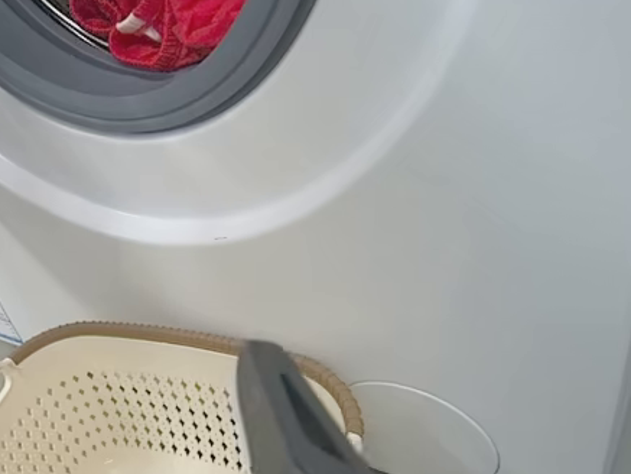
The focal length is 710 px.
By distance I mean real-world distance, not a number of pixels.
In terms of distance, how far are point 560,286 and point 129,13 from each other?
334mm

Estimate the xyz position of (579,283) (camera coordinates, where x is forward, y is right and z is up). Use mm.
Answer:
(399, 121, -24)

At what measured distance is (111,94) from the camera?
481 mm

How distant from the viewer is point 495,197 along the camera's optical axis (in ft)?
1.265

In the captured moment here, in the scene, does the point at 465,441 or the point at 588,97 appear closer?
the point at 588,97

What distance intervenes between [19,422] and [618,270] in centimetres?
43.2

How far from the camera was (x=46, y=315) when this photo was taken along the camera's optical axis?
0.649 meters

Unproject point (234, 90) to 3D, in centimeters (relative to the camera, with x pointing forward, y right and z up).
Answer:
(42.6, -4.7, 8.5)

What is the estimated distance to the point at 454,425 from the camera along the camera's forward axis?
1.658 ft

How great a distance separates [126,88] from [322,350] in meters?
0.224

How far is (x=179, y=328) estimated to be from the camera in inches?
21.93

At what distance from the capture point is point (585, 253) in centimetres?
38.6

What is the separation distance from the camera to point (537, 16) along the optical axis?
328 millimetres

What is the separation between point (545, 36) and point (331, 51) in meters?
0.101

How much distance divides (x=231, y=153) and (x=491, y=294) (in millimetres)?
166

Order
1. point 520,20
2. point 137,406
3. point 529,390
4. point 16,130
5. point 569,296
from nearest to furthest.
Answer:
1. point 520,20
2. point 569,296
3. point 529,390
4. point 16,130
5. point 137,406

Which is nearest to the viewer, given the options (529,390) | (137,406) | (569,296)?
(569,296)

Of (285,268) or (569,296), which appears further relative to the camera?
(285,268)

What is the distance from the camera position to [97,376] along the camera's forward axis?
59.5cm

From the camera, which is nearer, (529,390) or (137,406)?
(529,390)

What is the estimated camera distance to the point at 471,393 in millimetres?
479

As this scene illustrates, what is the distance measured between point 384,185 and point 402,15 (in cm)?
8.5

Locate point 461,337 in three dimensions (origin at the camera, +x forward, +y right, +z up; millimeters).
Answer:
(453, 79, -59)
